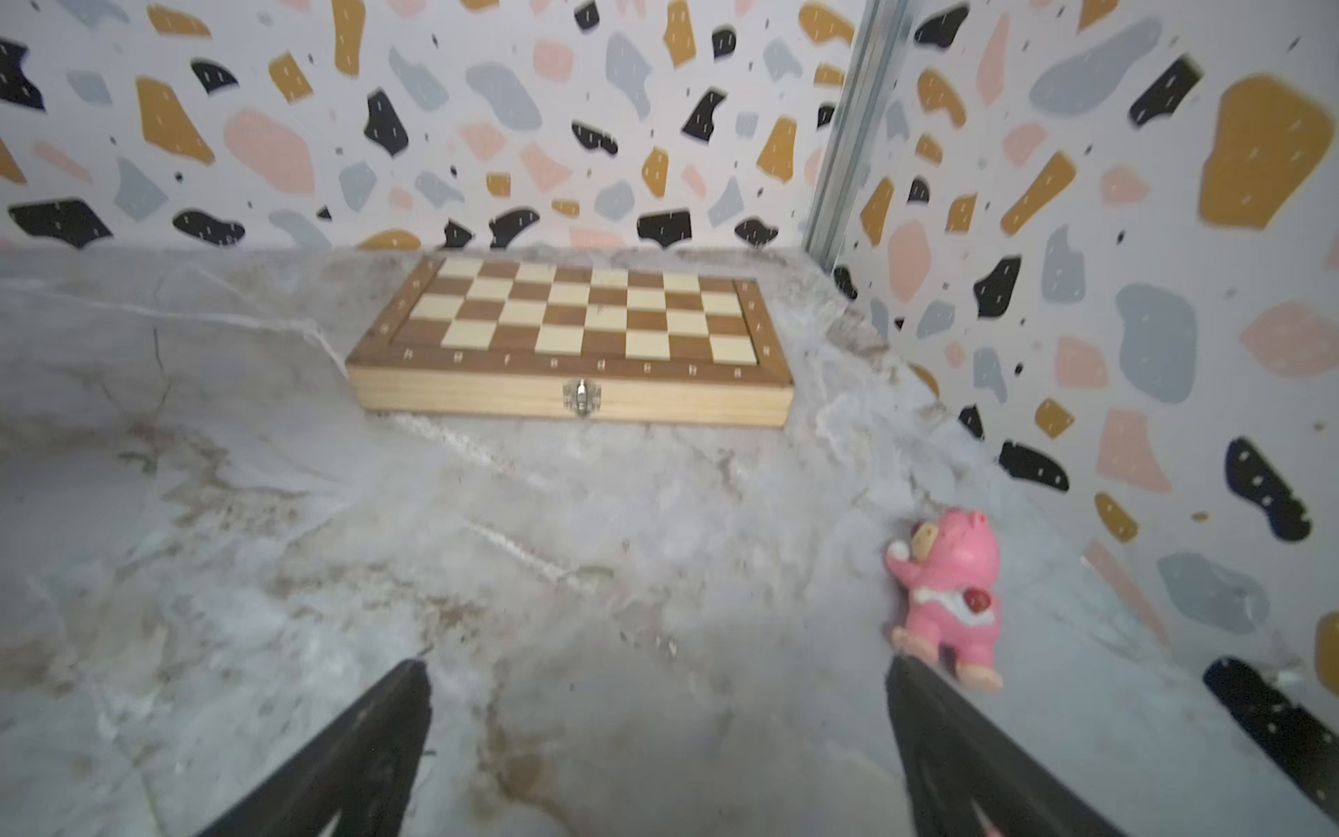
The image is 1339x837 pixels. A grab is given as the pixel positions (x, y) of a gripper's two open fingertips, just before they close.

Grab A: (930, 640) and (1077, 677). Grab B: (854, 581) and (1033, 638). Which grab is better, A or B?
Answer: B

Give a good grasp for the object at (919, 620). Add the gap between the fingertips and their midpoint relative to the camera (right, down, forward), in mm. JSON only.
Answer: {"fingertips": [[873, 589], [1007, 617]], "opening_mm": 55, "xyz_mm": [118, 73, 197]}

